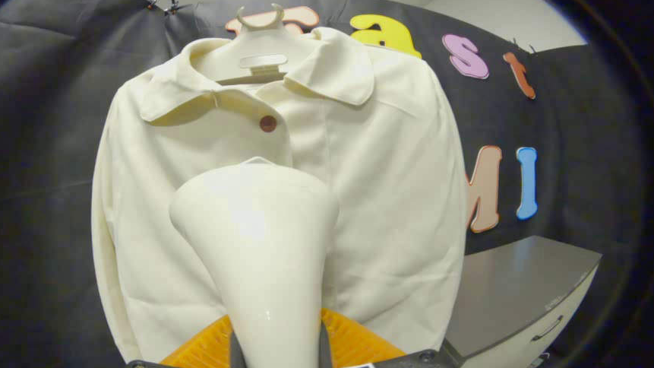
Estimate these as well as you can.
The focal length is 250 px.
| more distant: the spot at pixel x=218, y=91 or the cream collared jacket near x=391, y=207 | The cream collared jacket near x=391, y=207. |
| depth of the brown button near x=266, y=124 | 18.4cm. |
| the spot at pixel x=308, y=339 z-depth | 9.2cm. |
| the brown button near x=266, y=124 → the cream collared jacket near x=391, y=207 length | 12.7cm. |
